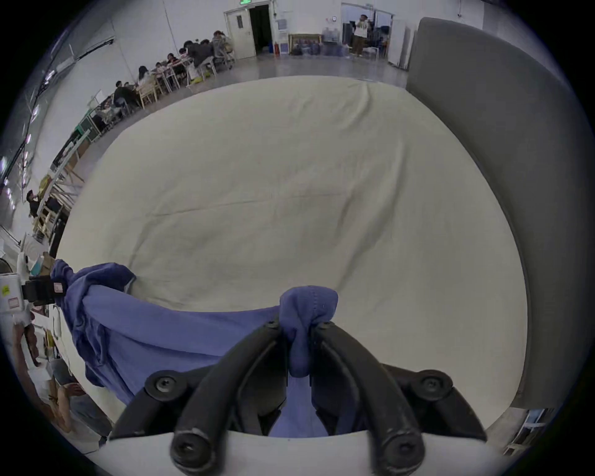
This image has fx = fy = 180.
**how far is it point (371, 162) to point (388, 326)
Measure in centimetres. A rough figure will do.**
32

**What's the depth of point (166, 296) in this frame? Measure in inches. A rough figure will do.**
9

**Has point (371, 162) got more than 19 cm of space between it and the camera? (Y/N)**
Y

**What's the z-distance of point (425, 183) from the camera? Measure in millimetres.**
310

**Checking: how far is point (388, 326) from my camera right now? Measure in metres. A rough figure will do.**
0.21

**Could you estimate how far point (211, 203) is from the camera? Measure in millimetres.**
311

